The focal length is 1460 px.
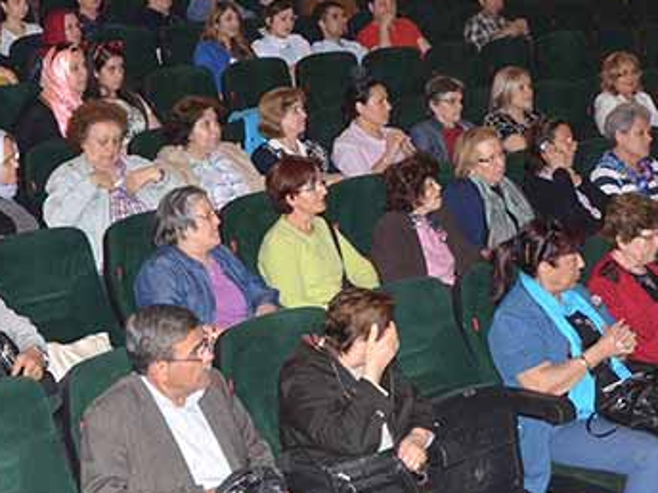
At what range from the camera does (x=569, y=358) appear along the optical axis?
5027 millimetres

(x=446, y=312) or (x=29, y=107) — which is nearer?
(x=446, y=312)

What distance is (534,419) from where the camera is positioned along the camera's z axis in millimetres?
4836

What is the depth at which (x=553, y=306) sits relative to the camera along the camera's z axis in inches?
199

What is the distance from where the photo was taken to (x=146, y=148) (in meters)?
6.69

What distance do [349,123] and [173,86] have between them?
3.80 feet

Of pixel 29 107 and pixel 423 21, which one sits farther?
pixel 423 21

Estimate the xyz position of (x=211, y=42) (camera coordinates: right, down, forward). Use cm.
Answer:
(-73, -126, 898)

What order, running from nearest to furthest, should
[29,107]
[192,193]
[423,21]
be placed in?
[192,193] → [29,107] → [423,21]

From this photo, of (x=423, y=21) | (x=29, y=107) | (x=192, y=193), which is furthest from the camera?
(x=423, y=21)

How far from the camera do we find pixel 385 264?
5769 mm

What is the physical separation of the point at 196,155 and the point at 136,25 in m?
3.65

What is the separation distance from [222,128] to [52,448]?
141 inches

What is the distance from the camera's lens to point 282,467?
432 centimetres

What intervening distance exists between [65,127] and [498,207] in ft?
6.90

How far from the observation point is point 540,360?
497 centimetres

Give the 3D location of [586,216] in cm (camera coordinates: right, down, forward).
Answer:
(115, -13, 672)

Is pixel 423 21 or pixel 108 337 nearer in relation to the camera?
pixel 108 337

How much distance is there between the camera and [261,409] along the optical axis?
4.58 m

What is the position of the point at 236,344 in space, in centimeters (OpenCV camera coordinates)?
(-29, 31, 456)

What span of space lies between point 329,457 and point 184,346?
55cm

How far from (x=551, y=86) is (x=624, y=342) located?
13.1ft

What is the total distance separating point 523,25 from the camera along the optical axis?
35.7 feet
